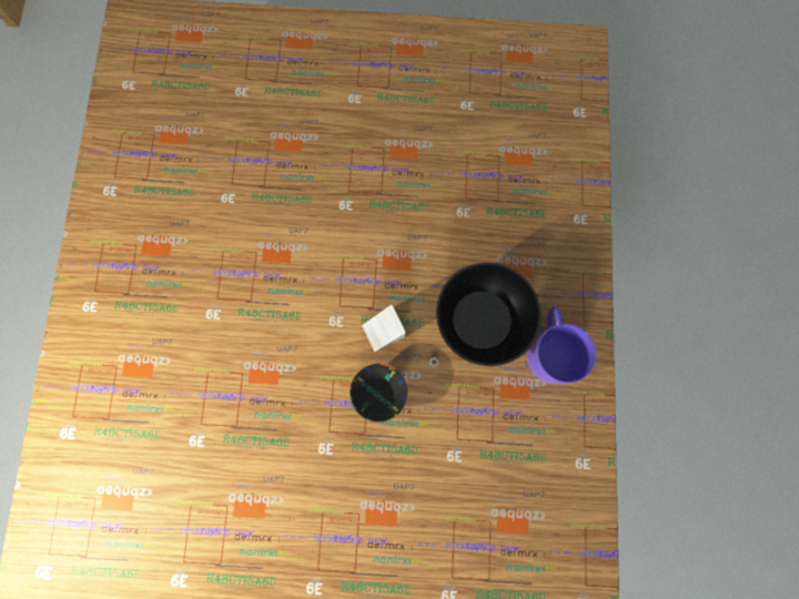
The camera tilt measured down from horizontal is 79°.
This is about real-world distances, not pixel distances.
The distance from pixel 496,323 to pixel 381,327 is 18.8 centimetres.
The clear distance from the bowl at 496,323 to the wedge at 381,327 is 5.0 centimetres.
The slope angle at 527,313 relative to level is 64°.
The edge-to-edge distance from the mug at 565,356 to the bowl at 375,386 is 19.8 centimetres.
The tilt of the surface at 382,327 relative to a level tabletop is 48°.
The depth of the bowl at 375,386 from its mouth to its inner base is 3.3 centimetres.
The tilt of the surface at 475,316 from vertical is 90°.
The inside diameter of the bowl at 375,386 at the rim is 8.5 centimetres.
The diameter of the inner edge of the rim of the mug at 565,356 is 8.5 centimetres.
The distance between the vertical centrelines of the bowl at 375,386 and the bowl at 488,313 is 20.3 centimetres.
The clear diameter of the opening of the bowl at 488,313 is 15.2 centimetres.
